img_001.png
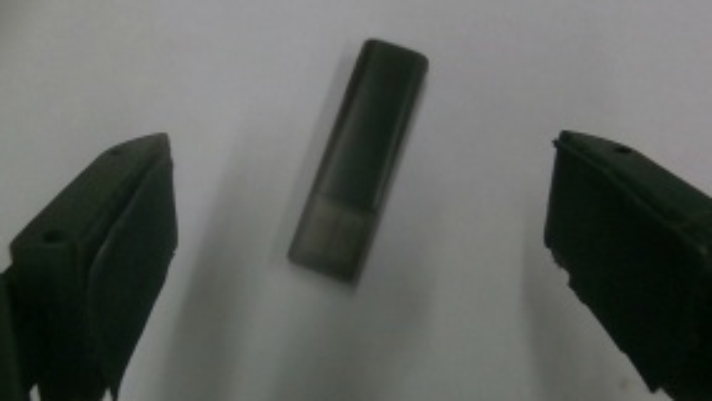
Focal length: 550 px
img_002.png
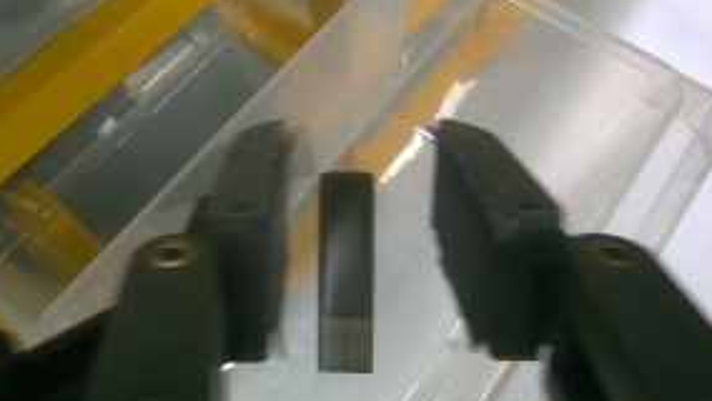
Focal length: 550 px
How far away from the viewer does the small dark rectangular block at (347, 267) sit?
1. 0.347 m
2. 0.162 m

2

